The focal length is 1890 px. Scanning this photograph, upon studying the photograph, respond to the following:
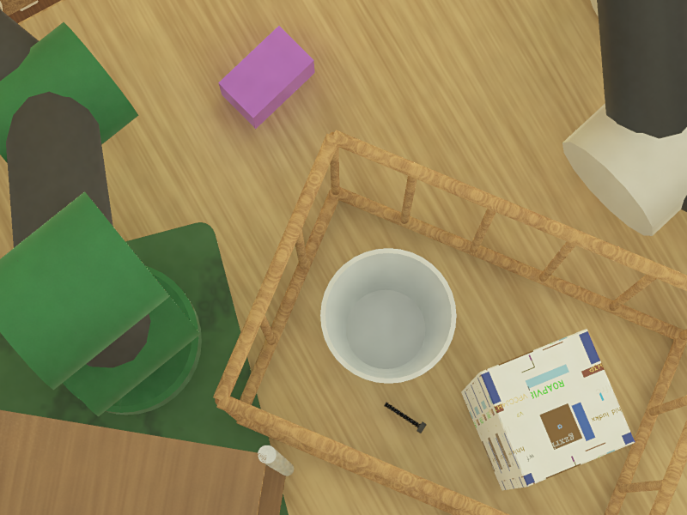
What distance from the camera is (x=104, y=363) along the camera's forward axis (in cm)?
114.0

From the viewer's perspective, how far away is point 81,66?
115.6 centimetres

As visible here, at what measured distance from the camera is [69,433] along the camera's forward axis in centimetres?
96.3

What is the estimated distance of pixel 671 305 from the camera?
1.288 metres

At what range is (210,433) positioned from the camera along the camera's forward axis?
1275 mm

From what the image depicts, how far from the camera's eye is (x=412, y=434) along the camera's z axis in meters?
1.277

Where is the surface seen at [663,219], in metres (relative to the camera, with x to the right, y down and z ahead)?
(0.201, -0.024, 1.188)

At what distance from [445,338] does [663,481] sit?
0.186 meters

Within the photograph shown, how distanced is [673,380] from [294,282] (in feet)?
0.870

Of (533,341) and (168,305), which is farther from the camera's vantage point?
(533,341)

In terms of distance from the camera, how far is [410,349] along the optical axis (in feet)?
4.195

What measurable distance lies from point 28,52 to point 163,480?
1.110 ft

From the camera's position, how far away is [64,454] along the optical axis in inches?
37.87

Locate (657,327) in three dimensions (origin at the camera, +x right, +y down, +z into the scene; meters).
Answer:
(0.212, 0.047, 1.275)

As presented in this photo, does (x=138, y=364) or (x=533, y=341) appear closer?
(x=138, y=364)

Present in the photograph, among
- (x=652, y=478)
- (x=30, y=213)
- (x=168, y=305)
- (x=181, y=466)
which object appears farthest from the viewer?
(x=652, y=478)

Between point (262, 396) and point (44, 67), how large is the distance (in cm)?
27.6
